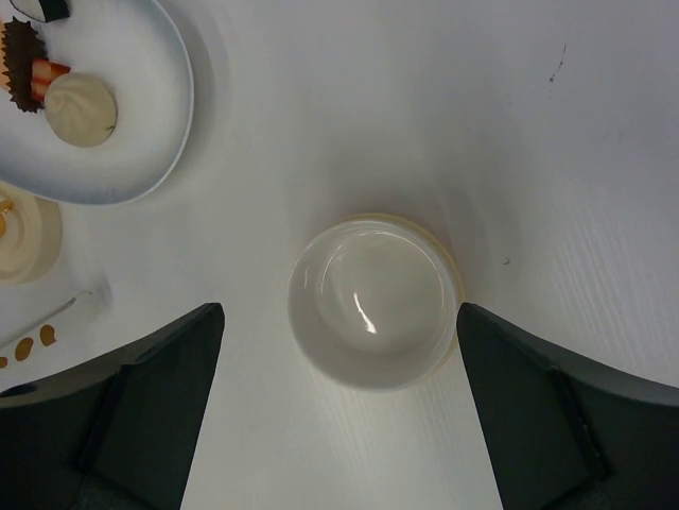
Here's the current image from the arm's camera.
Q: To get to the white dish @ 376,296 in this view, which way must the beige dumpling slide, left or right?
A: right
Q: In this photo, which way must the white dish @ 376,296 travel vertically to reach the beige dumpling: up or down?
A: up
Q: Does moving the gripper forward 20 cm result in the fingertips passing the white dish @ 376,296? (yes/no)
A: yes
